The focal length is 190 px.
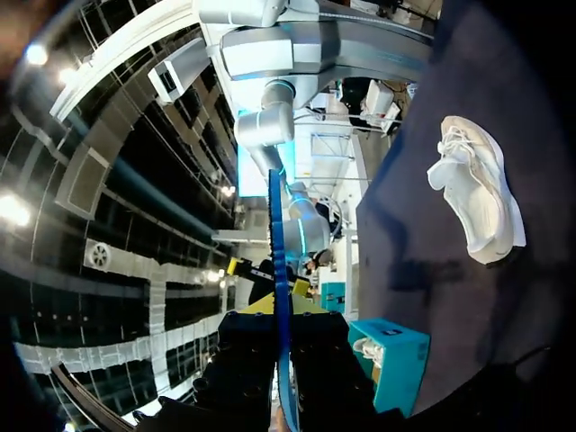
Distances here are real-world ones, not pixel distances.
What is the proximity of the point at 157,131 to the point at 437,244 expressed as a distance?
15.447 ft

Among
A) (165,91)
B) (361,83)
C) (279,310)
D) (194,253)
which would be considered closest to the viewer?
(279,310)

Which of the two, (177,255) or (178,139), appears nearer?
(178,139)

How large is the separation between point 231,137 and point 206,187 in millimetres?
1977

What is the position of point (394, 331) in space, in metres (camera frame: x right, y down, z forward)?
(0.314, 0.323, 0.417)

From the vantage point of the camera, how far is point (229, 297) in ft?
22.02

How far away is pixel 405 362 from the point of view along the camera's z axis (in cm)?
29.3

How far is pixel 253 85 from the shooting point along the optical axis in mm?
587

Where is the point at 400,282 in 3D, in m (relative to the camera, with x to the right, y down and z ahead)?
(0.385, 0.208, 0.532)

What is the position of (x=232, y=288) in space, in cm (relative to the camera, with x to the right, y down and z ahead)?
(-206.8, 263.1, 682.5)

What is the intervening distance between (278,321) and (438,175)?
26.4 centimetres

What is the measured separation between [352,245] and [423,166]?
1313 millimetres

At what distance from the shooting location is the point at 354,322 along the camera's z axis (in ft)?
2.05

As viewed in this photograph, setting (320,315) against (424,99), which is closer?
(320,315)

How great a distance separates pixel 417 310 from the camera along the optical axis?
402 mm

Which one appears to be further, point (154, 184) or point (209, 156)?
point (209, 156)

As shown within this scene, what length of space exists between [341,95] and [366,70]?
182.8 centimetres

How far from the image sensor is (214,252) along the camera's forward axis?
624.9cm

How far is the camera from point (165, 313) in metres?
3.71

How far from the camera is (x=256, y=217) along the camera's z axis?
273.47 inches

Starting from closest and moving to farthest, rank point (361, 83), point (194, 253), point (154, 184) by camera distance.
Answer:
1. point (361, 83)
2. point (154, 184)
3. point (194, 253)

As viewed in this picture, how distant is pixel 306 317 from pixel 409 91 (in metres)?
1.46

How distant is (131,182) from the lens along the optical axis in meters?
2.83
